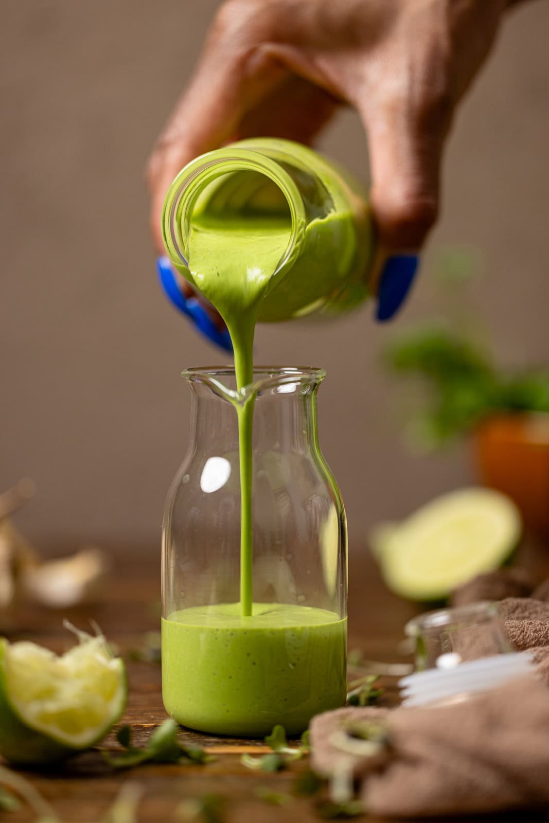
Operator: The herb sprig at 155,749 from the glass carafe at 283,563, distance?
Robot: Just about 7.2 centimetres.
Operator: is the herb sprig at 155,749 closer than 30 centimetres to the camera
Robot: No
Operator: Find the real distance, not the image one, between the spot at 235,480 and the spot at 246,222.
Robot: Around 8.7 centimetres, point to point.
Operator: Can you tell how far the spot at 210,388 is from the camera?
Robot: The camera is 46.9 centimetres from the spot at 210,388.
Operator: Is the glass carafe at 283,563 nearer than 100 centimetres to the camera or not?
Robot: Yes
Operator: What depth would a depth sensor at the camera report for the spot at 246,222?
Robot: It's roughly 49.7 centimetres from the lens.
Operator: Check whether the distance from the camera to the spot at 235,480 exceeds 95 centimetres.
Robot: No
